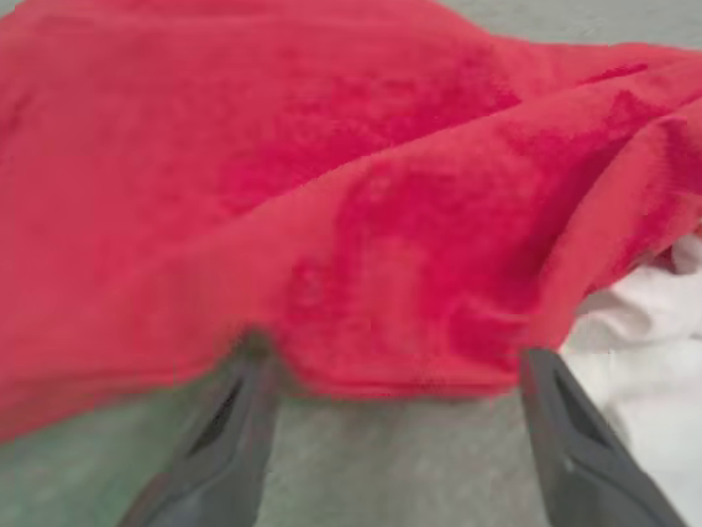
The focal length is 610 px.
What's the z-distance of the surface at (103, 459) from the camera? 12.9 cm
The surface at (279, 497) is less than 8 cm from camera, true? No
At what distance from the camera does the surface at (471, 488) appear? 13.9 cm
